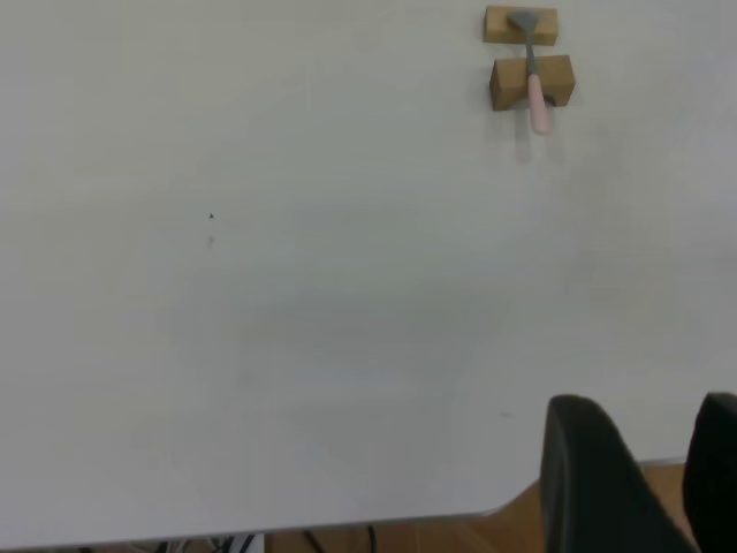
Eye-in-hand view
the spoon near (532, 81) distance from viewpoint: 56.2 centimetres
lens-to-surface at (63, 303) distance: 51.8 centimetres
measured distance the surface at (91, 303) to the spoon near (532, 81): 37.7 centimetres
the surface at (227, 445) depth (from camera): 47.3 centimetres
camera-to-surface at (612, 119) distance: 58.9 centimetres
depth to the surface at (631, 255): 53.4 centimetres
